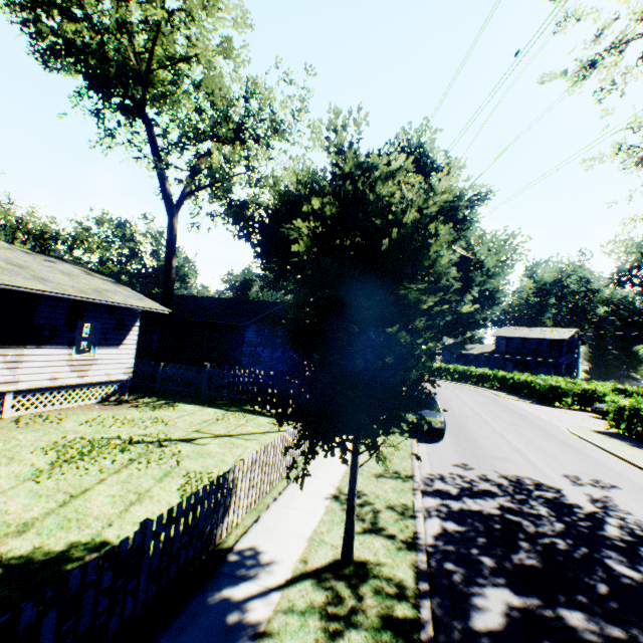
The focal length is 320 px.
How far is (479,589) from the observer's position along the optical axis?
17.4ft

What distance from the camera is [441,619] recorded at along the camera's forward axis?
4.64 metres

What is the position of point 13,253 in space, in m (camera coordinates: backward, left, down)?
(-13.59, 13.02, -2.87)

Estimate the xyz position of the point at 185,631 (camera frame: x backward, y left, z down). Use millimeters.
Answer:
(-3930, 1664, 3788)

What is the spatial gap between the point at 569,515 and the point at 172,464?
10.4m

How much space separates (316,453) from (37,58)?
29.9 metres

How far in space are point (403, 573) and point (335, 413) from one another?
3.22 meters

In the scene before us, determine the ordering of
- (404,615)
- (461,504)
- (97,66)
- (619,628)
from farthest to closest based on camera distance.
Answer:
(97,66)
(461,504)
(619,628)
(404,615)

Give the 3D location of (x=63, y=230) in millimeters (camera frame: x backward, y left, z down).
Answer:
(-53188, 42633, -15042)

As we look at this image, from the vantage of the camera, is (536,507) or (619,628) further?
(536,507)

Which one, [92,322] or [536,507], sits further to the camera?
[92,322]

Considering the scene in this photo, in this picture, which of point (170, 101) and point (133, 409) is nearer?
point (133, 409)

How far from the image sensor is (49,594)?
2.92 m

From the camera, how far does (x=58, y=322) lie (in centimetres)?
1252

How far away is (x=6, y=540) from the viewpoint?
5.30m

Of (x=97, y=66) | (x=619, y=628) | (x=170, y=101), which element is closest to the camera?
(x=619, y=628)

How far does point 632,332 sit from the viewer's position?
227 ft

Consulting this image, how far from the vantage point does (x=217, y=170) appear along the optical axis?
21.0 metres

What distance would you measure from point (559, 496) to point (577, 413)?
901 inches

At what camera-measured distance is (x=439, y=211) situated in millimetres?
5172

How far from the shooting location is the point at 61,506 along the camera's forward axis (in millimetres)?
6379

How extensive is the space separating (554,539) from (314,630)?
602 cm

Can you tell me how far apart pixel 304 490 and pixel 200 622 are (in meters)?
4.02
